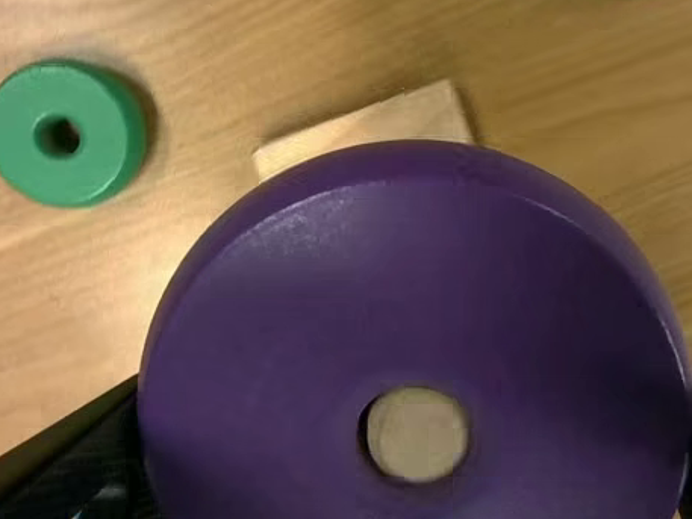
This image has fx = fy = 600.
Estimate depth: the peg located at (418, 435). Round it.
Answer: about 8 cm
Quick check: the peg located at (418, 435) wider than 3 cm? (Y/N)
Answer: N
